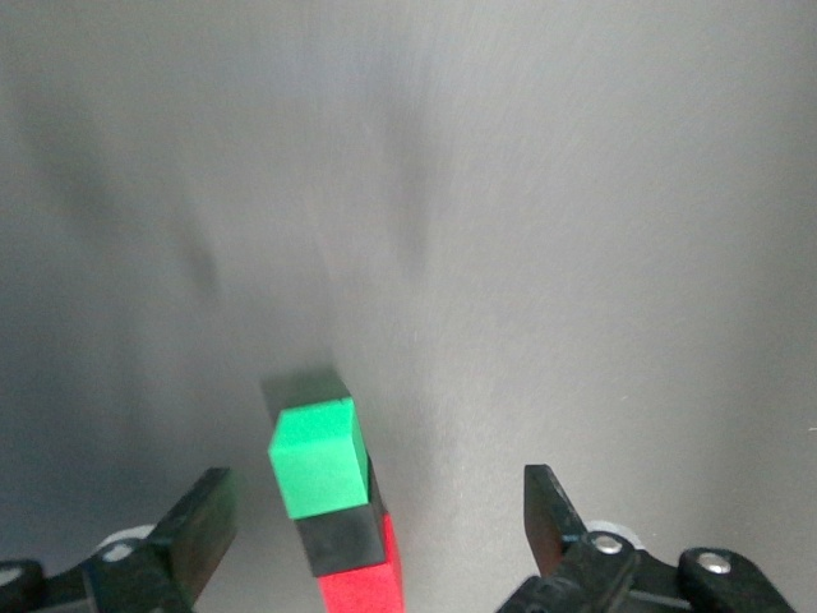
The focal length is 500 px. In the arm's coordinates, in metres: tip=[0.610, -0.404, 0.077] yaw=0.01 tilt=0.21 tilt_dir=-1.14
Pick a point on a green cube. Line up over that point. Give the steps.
Green cube: at (319, 456)
Where the gripper would land: (376, 392)
Offset right in the image: about -0.024 m
Offset up in the image: about -0.008 m
Image right, in the arm's axes = (cos(yaw), sin(yaw)) = (cos(0.01), sin(0.01)) = (1.000, 0.010)
Image up, in the arm's axes = (-sin(yaw), cos(yaw)) = (-0.010, 1.000)
Move = offset right * image right + offset up * image up = -0.024 * (1.000, 0.010) + (-0.008) * (-0.010, 1.000) = (-0.024, -0.008) m
Goal = tip + move = (0.610, -0.404) + (-0.024, -0.008) = (0.586, -0.412) m
Length of the move = sqrt((-0.024)^2 + (-0.008)^2) = 0.025 m
Already lined up (within 0.02 m)? 0.025 >= 0.02, so no
